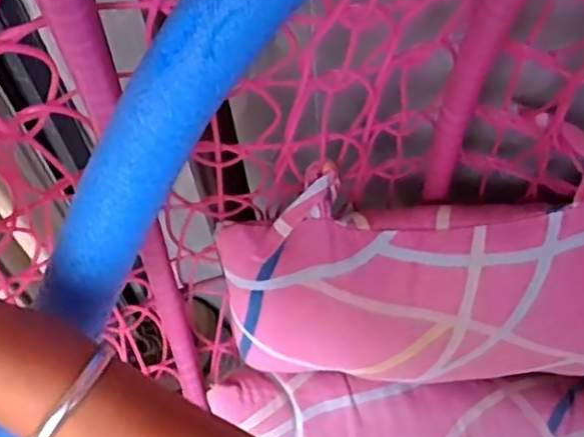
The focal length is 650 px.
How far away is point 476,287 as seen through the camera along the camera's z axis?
474mm

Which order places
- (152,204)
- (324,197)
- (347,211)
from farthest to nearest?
(347,211), (324,197), (152,204)

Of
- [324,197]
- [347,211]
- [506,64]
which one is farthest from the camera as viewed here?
[347,211]

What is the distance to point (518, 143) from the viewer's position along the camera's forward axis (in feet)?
1.622

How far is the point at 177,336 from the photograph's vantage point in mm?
567

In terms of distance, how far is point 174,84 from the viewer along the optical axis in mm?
257

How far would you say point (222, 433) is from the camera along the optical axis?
0.290 m

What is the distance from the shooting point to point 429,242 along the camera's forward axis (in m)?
0.466

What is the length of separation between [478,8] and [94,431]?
258mm

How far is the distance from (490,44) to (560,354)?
0.274m

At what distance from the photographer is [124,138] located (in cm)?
27.1

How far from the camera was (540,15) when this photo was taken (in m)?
0.328

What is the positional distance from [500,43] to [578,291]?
0.706 ft

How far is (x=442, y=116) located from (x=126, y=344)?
0.325 metres

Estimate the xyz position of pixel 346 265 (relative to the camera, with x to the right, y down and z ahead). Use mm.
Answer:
(39, 34, 473)

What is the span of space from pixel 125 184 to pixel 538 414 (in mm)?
451

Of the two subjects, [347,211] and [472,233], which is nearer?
[472,233]

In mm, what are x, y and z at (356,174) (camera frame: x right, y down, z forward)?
(47, -32, 477)

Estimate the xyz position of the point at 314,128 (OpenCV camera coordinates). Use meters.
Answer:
(0.020, -0.081, 0.587)

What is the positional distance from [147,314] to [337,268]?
0.580ft

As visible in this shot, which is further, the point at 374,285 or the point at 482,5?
the point at 374,285

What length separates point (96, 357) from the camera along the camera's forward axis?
0.281m

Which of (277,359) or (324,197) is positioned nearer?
(324,197)
